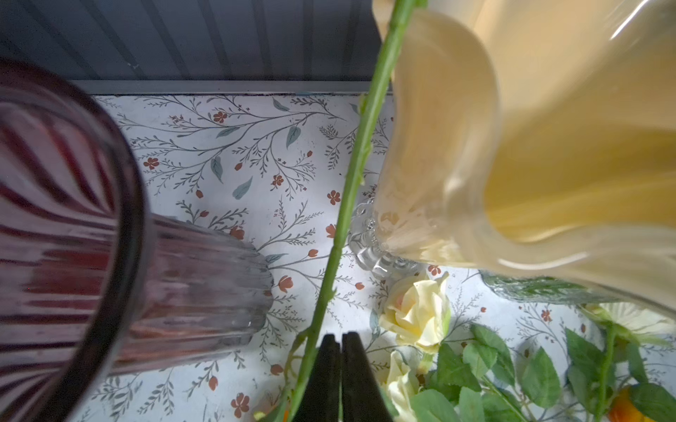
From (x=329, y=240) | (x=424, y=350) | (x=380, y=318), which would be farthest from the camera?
(x=329, y=240)

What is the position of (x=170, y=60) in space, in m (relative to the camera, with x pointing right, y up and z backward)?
(-0.213, 0.180, -0.302)

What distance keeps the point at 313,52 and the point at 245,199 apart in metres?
0.207

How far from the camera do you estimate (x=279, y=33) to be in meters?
0.291

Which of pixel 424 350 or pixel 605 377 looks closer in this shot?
pixel 424 350

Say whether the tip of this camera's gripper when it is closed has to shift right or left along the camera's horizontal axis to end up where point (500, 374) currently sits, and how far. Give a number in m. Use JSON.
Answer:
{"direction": "right", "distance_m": 0.163}

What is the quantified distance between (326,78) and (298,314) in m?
0.309

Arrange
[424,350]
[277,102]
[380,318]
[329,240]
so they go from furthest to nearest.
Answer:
1. [277,102]
2. [329,240]
3. [380,318]
4. [424,350]

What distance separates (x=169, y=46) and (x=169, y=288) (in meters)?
0.321

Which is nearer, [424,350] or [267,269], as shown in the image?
[424,350]

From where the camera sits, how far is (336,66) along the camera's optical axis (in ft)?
1.122

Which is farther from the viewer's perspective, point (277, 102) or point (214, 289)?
point (277, 102)

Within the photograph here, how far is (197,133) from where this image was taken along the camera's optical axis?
28.8 centimetres

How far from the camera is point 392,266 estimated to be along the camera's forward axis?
10.44 inches

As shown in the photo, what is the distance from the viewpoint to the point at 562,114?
0.126m

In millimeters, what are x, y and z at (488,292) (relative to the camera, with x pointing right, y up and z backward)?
(175, -89, -275)

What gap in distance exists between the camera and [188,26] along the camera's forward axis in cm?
27.0

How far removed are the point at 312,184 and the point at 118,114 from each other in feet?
0.798

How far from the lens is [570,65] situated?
117mm

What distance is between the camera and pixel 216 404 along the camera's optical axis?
0.695ft

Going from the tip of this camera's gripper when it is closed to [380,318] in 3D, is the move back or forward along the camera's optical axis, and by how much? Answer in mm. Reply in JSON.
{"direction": "forward", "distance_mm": 145}

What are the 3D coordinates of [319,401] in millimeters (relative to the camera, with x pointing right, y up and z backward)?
(-5, -47, -63)

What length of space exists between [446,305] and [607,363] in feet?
0.649

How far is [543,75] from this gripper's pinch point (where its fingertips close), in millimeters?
159

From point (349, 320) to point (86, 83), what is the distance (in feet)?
1.381

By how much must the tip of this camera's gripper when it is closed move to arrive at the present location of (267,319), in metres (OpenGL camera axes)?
(-0.071, -0.052, -0.142)

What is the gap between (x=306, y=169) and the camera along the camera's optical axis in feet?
0.961
